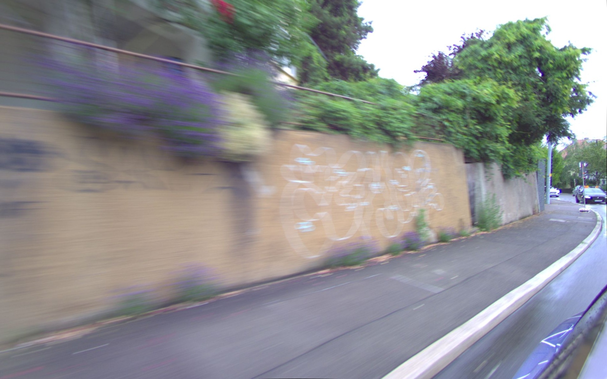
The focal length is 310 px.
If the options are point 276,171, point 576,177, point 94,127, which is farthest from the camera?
point 576,177

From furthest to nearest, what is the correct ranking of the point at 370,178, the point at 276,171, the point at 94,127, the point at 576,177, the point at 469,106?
the point at 576,177
the point at 469,106
the point at 370,178
the point at 276,171
the point at 94,127

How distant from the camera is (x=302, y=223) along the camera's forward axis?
15.7 ft

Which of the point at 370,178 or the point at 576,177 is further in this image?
the point at 576,177

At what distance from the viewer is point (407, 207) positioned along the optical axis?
22.3 feet

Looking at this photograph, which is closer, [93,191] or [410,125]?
[93,191]

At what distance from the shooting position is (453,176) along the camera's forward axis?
842cm

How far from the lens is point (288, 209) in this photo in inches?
185

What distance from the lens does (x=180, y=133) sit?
3.33 metres

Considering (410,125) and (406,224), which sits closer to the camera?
(406,224)

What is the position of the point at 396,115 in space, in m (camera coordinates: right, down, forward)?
(2.06, -1.43, 6.64)

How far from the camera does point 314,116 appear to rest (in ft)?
19.2

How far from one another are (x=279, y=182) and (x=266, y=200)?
356 mm

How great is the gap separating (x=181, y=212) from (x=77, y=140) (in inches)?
47.6

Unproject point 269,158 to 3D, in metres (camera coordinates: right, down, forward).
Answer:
(-0.43, -0.38, 4.49)

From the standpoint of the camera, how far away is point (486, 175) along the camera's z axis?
10.0 m

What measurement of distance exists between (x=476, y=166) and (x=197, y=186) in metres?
9.10

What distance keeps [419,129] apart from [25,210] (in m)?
8.43

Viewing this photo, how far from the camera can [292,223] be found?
4.68m

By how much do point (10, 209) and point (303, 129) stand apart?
366cm

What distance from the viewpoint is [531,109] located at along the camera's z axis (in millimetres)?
10207

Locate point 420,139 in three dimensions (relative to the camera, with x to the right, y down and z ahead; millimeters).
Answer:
(2884, -1063, 7449)

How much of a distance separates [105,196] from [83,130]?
25.5 inches
